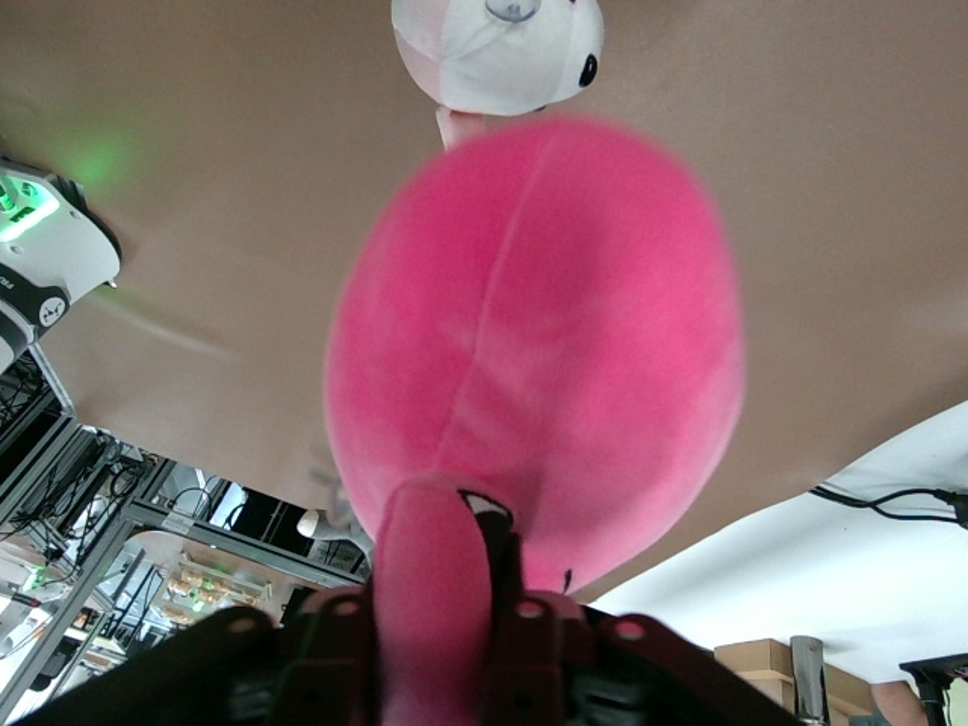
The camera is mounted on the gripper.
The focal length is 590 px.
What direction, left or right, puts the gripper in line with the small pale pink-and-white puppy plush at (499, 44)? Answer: right
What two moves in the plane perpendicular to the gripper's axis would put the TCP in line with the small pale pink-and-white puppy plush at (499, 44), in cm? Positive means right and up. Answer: 1.6, 21.1
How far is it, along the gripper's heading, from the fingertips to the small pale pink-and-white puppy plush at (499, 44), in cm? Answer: 14.2
